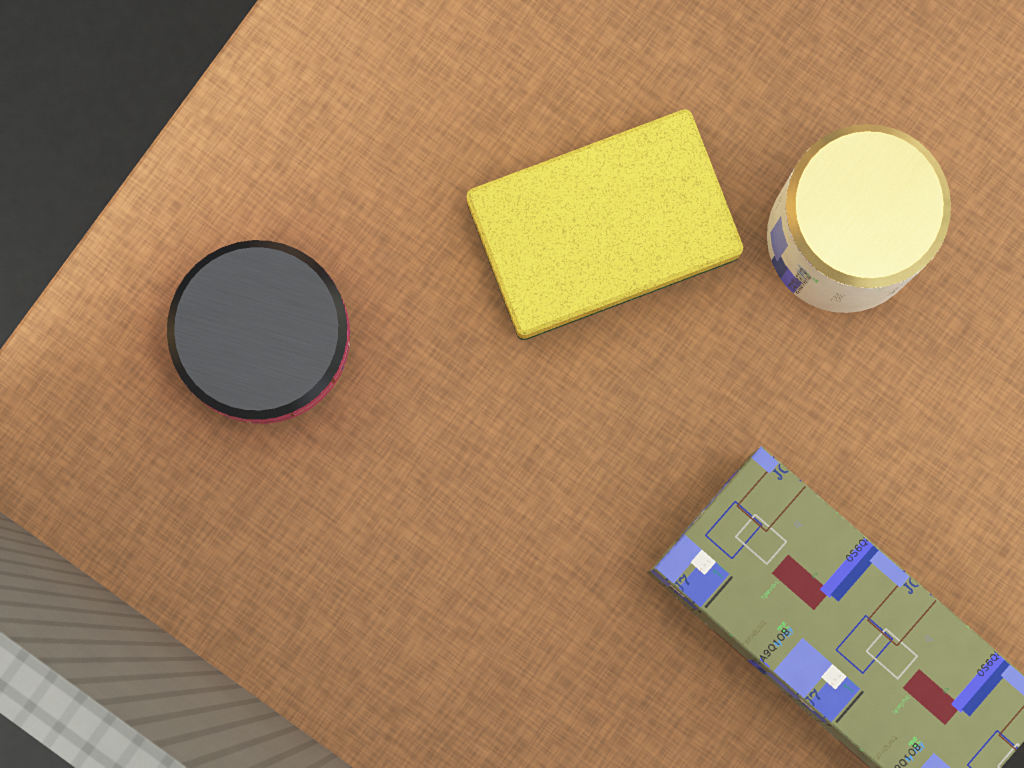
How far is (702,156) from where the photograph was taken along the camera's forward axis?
147.5 cm

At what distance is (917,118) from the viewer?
1.50 metres

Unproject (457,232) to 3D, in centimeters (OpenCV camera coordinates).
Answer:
(-2.6, -7.3, 149.9)

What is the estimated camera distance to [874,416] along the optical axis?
149.2cm

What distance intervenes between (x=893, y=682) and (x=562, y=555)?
0.17m

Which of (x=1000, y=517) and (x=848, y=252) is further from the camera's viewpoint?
(x=1000, y=517)

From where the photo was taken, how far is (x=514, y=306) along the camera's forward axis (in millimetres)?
1469

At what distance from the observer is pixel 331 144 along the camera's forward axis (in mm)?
1503

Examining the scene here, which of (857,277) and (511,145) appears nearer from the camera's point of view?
(857,277)

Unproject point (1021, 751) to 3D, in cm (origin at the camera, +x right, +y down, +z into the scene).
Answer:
(35.7, 25.8, 218.2)

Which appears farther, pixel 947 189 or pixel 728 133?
pixel 728 133

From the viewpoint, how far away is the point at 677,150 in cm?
147.5

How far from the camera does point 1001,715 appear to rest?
1.41 meters

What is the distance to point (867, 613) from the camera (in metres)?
1.41

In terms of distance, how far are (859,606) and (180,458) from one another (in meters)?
0.33

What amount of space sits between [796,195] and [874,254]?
4.4cm

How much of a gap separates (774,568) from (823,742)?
0.365 ft
